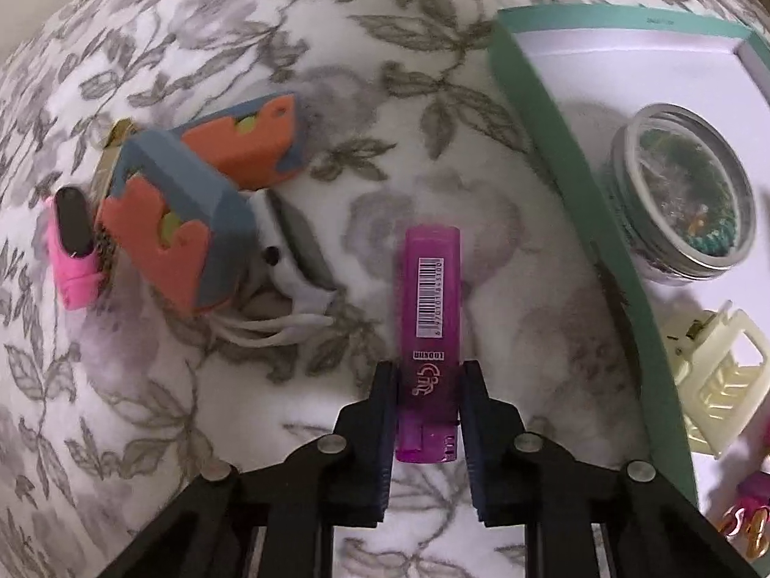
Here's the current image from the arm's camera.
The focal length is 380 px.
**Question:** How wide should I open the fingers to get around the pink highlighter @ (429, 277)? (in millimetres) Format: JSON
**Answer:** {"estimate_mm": 19}

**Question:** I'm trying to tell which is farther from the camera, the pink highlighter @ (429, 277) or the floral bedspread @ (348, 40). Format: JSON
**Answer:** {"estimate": "floral bedspread"}

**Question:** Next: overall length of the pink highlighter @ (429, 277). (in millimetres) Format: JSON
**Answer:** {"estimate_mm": 80}

